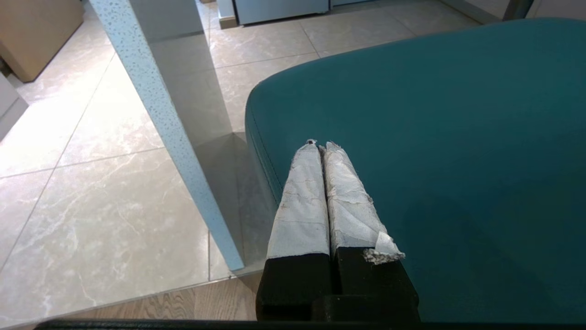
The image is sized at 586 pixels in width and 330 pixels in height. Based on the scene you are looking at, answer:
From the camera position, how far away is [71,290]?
81.4cm

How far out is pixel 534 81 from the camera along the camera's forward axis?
30.0 cm

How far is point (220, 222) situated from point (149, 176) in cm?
58.6

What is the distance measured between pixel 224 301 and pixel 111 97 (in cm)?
126.6

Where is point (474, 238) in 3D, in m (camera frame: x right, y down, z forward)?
(0.138, 0.053, 0.223)

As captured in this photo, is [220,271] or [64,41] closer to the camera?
[220,271]

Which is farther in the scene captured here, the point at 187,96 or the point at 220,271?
the point at 220,271

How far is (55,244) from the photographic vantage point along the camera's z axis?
921mm

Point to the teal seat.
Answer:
[435, 137]

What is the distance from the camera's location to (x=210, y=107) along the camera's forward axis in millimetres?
765

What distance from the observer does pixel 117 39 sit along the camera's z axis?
1.170 feet

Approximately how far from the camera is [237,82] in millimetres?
1508

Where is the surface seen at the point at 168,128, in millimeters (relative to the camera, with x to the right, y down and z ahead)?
(-194, -62, 460)

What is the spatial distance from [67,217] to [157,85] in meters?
0.862

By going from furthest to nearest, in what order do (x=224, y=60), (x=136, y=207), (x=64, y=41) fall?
(x=64, y=41) → (x=224, y=60) → (x=136, y=207)

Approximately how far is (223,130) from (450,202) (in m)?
0.782

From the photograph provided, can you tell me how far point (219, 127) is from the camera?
868 mm

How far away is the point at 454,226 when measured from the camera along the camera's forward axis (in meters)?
0.223
